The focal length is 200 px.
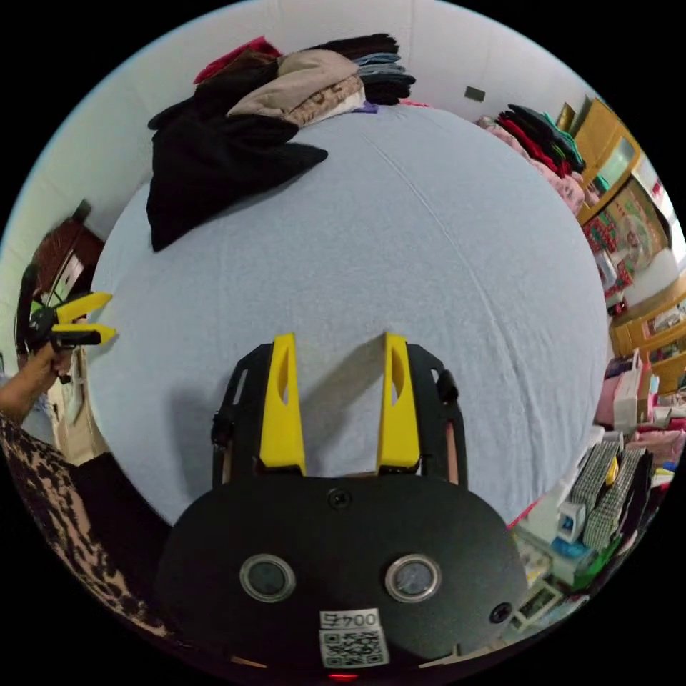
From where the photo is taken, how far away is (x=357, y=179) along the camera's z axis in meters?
0.260

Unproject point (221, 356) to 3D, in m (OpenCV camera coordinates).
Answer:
(-0.138, 0.009, 0.201)

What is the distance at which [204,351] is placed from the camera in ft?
0.666

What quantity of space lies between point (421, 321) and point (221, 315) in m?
0.233

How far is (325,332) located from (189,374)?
0.572ft

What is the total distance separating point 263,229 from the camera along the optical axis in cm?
24.1

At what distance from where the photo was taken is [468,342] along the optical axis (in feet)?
0.661

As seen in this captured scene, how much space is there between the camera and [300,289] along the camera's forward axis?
8.53 inches

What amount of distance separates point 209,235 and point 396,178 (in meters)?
0.327

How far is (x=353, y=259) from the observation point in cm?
22.5

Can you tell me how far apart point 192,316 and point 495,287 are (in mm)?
406

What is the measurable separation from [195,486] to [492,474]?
0.354 meters

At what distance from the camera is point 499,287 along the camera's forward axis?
0.216 meters

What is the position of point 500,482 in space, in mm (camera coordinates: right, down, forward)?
(192, 163, 162)

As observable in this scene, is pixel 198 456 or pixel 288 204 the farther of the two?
pixel 288 204

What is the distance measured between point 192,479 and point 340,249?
1.101 feet

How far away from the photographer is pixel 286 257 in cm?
22.7

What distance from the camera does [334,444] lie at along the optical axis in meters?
0.180

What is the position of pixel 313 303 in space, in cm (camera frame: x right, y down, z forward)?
(-3.2, -4.9, 21.2)

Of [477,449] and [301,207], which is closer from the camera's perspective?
[477,449]
